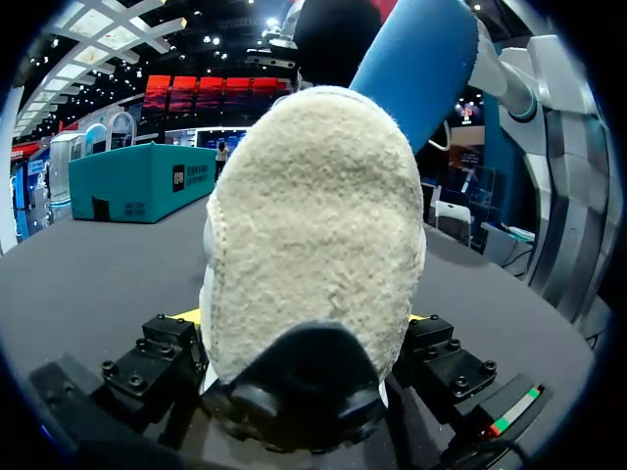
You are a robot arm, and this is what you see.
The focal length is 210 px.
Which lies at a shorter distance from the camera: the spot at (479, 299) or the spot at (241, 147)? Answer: spot at (241, 147)
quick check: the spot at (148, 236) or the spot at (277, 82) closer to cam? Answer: spot at (148, 236)
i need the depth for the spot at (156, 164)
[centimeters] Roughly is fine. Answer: 27
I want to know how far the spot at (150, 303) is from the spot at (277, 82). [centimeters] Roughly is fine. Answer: 630
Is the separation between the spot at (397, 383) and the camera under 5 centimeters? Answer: No.
